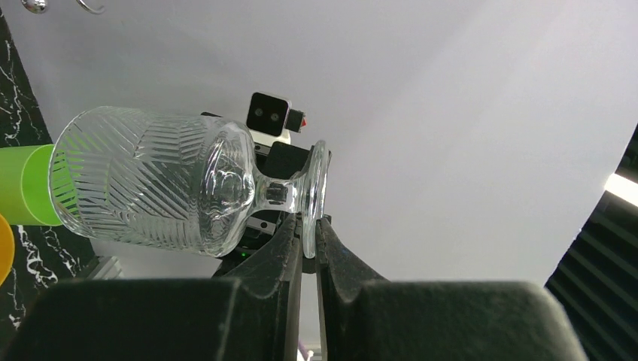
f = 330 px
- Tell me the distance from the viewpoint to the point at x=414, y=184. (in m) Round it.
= 0.58
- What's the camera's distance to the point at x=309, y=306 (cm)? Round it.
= 74
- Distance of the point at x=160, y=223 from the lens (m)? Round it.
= 0.14
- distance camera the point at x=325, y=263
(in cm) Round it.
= 9
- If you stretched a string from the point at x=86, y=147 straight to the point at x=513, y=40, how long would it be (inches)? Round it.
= 22
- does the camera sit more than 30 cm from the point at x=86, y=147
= No
